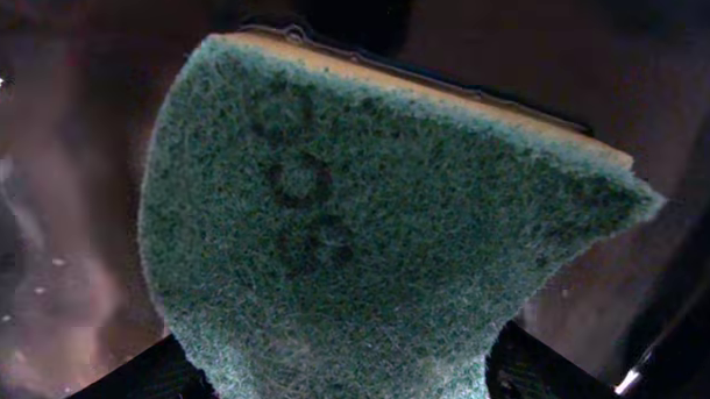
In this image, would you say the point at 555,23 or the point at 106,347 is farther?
the point at 106,347

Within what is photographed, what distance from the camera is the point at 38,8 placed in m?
0.066

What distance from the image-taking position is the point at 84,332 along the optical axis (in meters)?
0.095

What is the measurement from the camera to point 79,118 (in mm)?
74

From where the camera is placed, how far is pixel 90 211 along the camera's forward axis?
0.082m

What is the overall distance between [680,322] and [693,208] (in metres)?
0.038

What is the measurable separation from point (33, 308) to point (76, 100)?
56 millimetres

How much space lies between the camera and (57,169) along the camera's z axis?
3.06 inches

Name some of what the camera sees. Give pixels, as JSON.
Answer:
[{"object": "green sponge", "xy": [374, 226]}]

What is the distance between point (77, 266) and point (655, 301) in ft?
0.494

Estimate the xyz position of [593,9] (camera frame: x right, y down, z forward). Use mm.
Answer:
(46, -37, 72)

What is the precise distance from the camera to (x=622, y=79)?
0.079 metres

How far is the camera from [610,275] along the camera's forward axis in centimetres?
10.0

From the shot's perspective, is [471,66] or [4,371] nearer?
[471,66]

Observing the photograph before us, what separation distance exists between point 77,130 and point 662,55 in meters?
0.120

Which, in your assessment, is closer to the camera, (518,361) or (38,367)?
(518,361)

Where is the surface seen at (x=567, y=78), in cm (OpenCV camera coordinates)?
(4.4, -2.5, 7.8)

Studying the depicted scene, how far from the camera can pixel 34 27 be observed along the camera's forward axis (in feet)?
0.220
